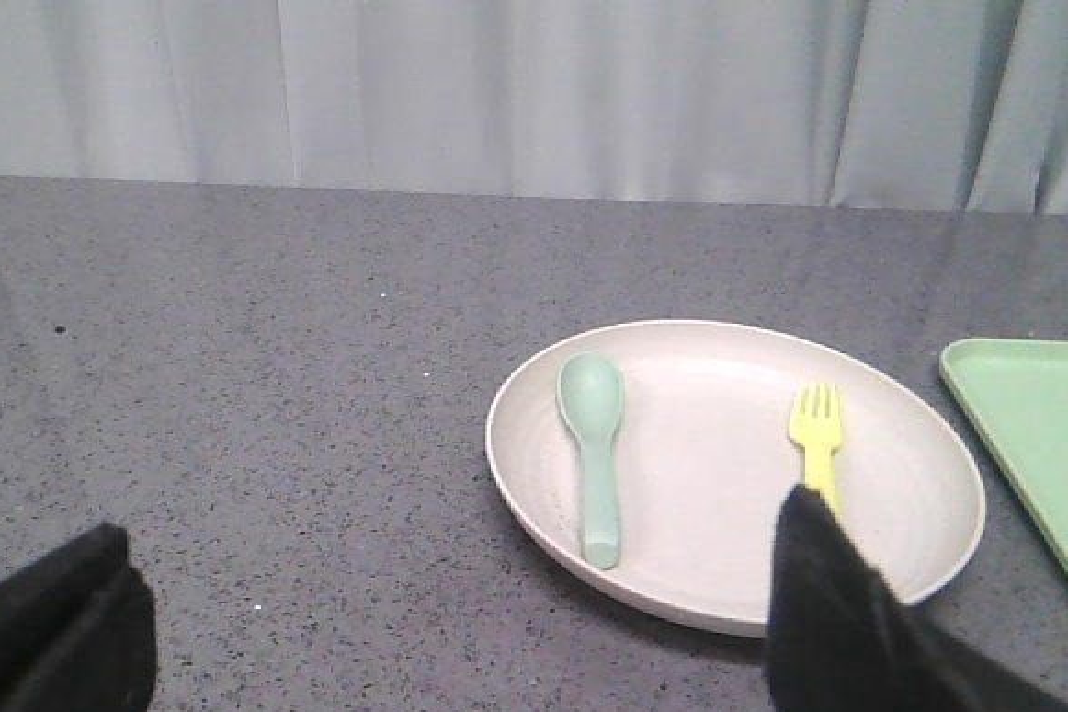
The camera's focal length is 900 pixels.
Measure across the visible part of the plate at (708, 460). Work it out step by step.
True size ≈ 21.6 cm
Edges: (486, 429), (982, 528)
Apparent size = √((982 − 486)² + (528 − 429)²) = 506 px
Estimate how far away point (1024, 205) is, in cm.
73.1
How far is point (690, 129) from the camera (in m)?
0.712
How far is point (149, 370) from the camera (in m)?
0.526
